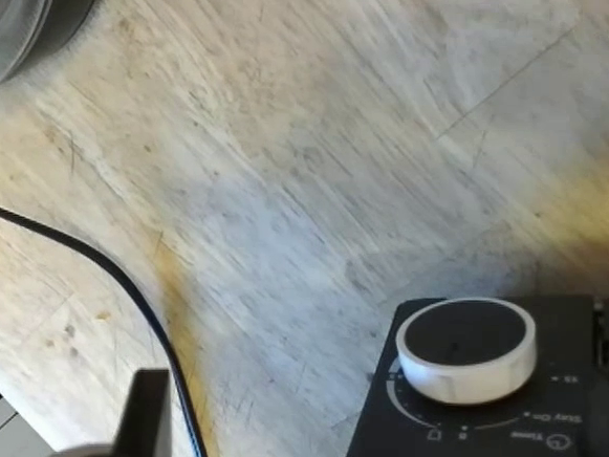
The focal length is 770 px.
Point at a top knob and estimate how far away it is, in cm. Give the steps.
Pixel: (470, 334)
Endpoints: (398, 351), (536, 351)
Size in the image = 536 - 398 = 138 px
Actual size ≈ 4.0 cm
Depth = focal length · actual size / size in the image = 770 · 4.0 / 138 = 22.3 cm
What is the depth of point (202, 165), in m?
0.335
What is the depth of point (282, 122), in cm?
31.1
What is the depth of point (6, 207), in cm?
39.3
